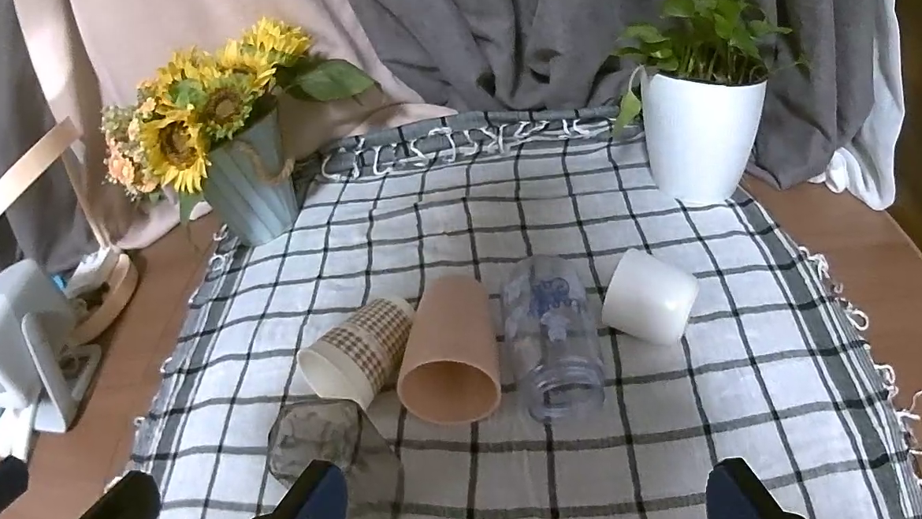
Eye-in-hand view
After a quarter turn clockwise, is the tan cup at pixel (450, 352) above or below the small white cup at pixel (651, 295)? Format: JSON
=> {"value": "above"}
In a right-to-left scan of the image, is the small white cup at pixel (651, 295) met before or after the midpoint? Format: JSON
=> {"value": "before"}
